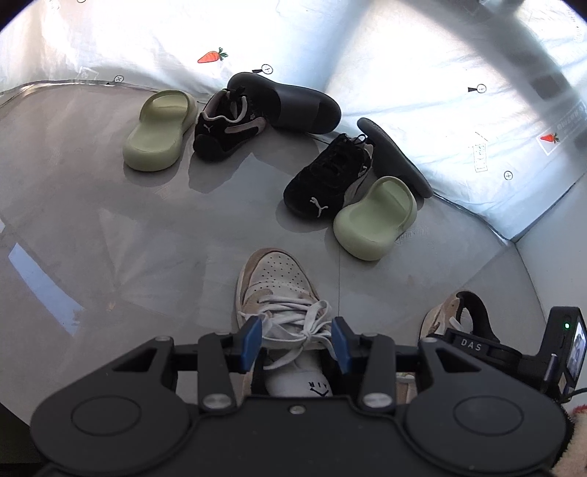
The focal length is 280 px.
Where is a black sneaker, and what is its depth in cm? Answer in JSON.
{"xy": [327, 184], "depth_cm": 41.7}
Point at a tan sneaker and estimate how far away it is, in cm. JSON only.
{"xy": [274, 288], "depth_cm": 25.7}
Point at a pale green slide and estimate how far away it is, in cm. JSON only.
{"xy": [367, 227], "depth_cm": 42.0}
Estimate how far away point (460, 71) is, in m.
0.44
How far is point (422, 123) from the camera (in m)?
0.58
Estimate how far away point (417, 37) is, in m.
0.41
